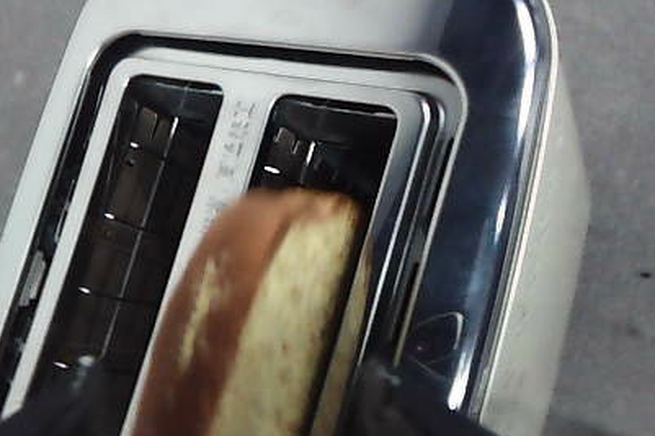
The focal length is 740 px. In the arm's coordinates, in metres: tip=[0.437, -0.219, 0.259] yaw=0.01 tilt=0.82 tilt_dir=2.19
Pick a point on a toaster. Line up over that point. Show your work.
Toaster: pixel (365, 56)
Where the gripper would land: (362, 399)
Error right in the image ≈ 0.006 m
Error up in the image ≈ 0.092 m
Image right, in the arm's axes = (cos(yaw), sin(yaw)) = (cos(0.01), sin(0.01)) = (1.000, 0.010)
Image up, in the arm's axes = (-sin(yaw), cos(yaw)) = (-0.010, 1.000)
Move = error right * image right + error up * image up = 0.006 * (1.000, 0.010) + 0.092 * (-0.010, 1.000) = (0.005, 0.092) m
Target = tip + move = (0.437, -0.219) + (0.005, 0.092) = (0.442, -0.127) m
Distance to move = sqrt(0.005^2 + 0.092^2) = 0.092 m
Lined up already (within 0.02 m)? 0.092 >= 0.02, so no
